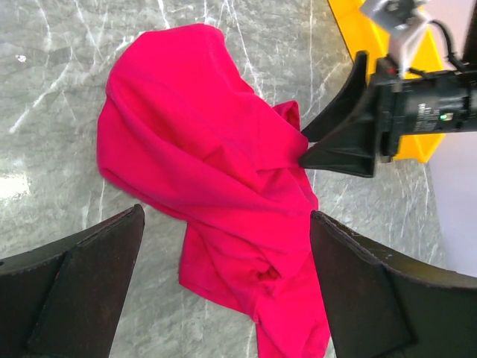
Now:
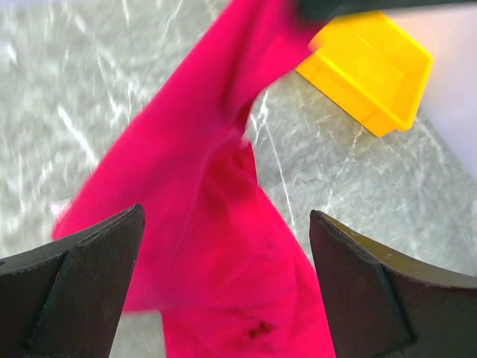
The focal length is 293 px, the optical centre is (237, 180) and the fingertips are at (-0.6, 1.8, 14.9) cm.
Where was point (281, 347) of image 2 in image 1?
[279, 295]
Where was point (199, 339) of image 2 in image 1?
[214, 262]
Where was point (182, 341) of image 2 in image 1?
[199, 259]
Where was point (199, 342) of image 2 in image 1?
[213, 264]
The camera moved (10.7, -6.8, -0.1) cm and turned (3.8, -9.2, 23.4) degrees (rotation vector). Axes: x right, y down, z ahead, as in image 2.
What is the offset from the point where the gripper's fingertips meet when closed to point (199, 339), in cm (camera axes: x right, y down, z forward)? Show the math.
In image 1: (214, 262)
Lens distortion: small
With the camera's turn undone = (214, 262) rotated by (-3.8, 9.2, -23.4) degrees = (299, 277)
Shift in x = 299 - 199 = 100 px
Pixels from centre = 299 - 237 = 62 px
Depth = (focal length * move right - pixels from centre * move ahead) / shift = (293 * 10.7 - 62 * (-0.1)) / 100 = (3135.1 - (-6.2)) / 100 = 3141.3 / 100 = 31.4 cm
Right of the camera ~ -4.1 cm
Down from the camera ~ 17.2 cm
Offset = (right, down, depth) - fingertips = (-4.1, 17.2, 31.4) - (-0.6, 1.8, 14.9) = (-3.5, 15.4, 16.5) cm
Between the fingers? no
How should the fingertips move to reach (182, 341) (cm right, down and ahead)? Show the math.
In image 1: (199, 259)
Lens distortion: small
With the camera's turn undone = (199, 259) rotated by (-3.8, 9.2, -23.4) degrees = (284, 279)
Shift in x = 284 - 182 = 102 px
Pixels from centre = 284 - 237 = 47 px
Depth = (focal length * move right - pixels from centre * move ahead) / shift = (293 * 10.7 - 47 * (-0.1)) / 102 = (3135.1 - (-4.7)) / 102 = 3139.8 / 102 = 30.8 cm
Right of the camera ~ -5.8 cm
Down from the camera ~ 17.1 cm
Offset = (right, down, depth) - fingertips = (-5.8, 17.1, 30.8) - (-0.6, 1.8, 14.9) = (-5.2, 15.3, 15.9) cm
Between the fingers? no
